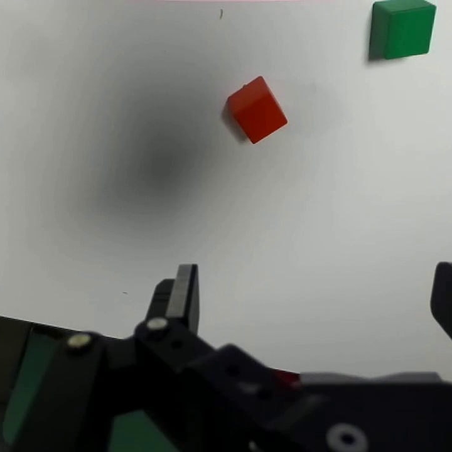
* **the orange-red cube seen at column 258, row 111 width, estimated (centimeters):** 5.0
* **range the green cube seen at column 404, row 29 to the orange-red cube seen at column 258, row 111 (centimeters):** 17.8
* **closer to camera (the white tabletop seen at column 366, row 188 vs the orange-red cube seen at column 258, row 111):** orange-red cube
